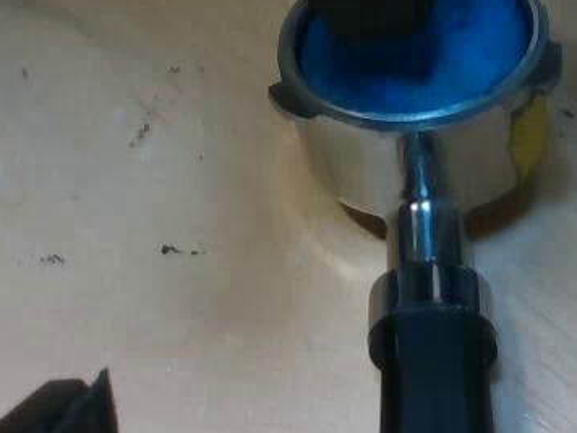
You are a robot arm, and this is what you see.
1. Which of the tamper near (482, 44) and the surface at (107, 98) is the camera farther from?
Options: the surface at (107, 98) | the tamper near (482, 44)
the surface at (107, 98)
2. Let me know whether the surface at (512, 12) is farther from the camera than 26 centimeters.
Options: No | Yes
No
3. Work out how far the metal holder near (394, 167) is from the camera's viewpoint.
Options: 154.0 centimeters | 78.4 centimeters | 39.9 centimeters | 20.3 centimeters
20.3 centimeters
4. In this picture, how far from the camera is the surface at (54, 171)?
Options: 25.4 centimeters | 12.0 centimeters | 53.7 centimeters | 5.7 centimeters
25.4 centimeters
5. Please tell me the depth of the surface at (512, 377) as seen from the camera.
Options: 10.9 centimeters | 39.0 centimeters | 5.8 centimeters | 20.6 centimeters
20.6 centimeters
